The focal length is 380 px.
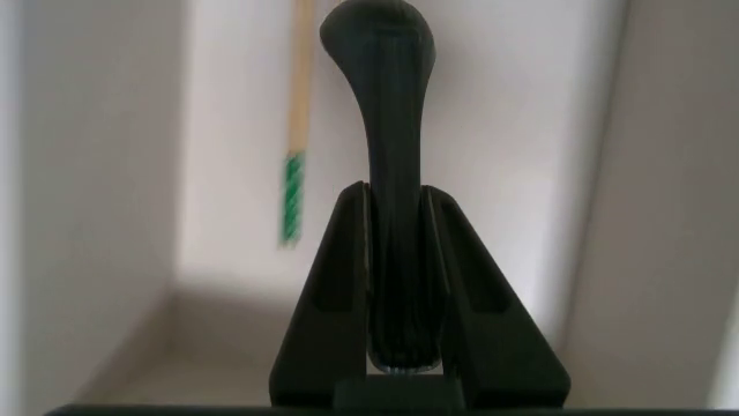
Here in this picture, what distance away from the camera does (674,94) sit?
0.198 meters

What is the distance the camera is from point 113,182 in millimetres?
244

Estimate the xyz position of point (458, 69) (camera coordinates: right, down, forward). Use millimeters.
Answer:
(68, -101, 280)

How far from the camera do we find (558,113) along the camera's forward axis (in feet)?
0.915

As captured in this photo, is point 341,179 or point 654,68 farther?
point 341,179

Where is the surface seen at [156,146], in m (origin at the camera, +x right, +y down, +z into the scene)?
(-0.156, -0.045, 0.279)

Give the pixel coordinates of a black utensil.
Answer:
(381, 68)

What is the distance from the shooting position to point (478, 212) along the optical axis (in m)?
0.295

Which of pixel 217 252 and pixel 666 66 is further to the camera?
pixel 217 252

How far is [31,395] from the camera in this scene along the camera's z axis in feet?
0.678

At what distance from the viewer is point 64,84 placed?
0.201 meters

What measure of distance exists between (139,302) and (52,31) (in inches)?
7.38

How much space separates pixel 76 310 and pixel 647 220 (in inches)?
13.48

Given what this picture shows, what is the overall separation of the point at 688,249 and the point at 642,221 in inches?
1.59

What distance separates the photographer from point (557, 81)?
0.901 feet

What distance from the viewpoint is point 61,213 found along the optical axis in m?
0.210

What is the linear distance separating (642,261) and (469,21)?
19.5cm
